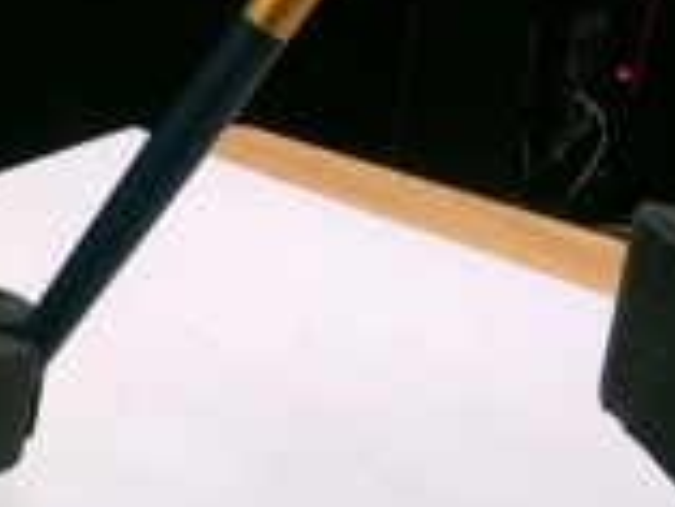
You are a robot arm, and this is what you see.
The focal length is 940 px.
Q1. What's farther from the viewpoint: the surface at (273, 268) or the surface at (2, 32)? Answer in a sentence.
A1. Comparing the surface at (273, 268) with the surface at (2, 32), the object at greater depth is the surface at (2, 32).

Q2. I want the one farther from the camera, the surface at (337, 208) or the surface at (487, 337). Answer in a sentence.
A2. In this photo, of the surface at (337, 208) and the surface at (487, 337), the more distant one is the surface at (337, 208).

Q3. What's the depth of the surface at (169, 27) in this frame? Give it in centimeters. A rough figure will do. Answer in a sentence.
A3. From the viewpoint of this photo, the surface at (169, 27) is 154 cm away.

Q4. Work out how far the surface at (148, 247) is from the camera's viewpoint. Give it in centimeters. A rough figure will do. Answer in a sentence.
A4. The range from the camera to the surface at (148, 247) is 48 cm.

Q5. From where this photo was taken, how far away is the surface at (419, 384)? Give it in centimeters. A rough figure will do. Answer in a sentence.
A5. From where the picture was taken, the surface at (419, 384) is about 39 cm away.

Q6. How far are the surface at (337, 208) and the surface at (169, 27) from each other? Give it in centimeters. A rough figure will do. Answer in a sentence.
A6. The segment joining the surface at (337, 208) and the surface at (169, 27) has a length of 110 cm.

